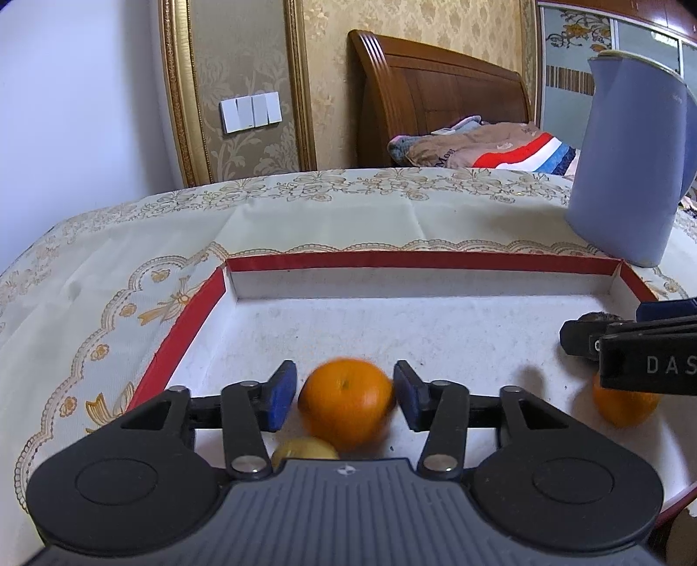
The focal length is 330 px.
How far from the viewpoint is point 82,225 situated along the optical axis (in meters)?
0.432

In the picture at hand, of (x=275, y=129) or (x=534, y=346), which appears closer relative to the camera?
(x=534, y=346)

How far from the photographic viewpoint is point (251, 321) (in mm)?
212

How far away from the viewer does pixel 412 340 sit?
7.57 inches

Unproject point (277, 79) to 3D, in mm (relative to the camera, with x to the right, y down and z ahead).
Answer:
(-185, -572, 745)

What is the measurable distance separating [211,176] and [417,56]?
3.068ft

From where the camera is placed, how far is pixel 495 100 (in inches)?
58.98

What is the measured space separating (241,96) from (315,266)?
2.373 feet

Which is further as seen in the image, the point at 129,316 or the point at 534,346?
the point at 129,316

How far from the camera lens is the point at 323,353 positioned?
18.9 centimetres

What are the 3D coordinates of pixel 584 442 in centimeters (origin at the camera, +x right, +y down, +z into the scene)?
(5.7, 3.6, 5.6)

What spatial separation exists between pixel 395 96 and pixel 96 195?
38.10 inches

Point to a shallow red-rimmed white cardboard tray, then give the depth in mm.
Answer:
[183,322], 170 mm

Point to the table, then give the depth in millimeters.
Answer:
(109, 270), 290 millimeters

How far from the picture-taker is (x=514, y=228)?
0.311 meters

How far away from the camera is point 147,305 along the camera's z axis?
239mm

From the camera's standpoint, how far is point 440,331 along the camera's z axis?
0.643ft

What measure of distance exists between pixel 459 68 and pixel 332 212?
1412mm

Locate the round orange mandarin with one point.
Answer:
[346, 402]

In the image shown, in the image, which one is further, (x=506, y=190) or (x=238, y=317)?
(x=506, y=190)
